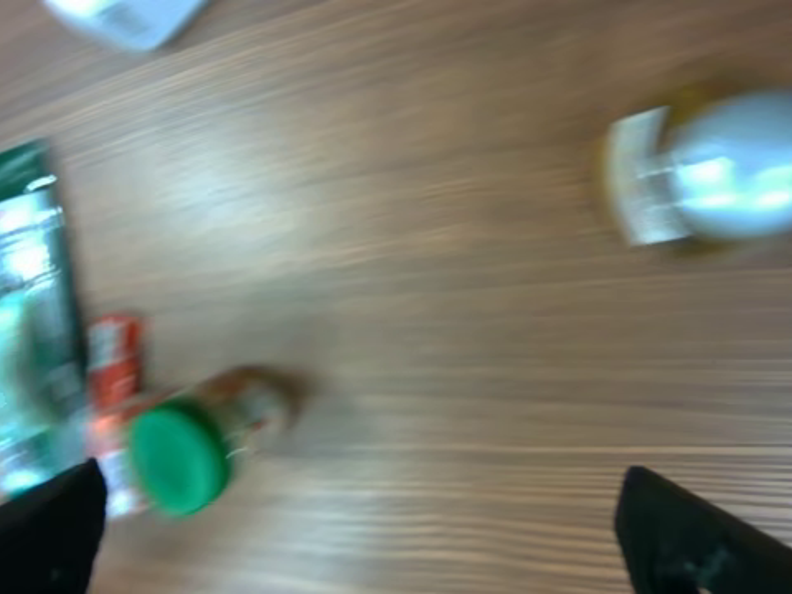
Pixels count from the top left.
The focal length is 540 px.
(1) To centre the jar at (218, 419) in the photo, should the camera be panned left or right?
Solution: left
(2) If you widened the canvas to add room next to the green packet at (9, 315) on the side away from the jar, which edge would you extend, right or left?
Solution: left
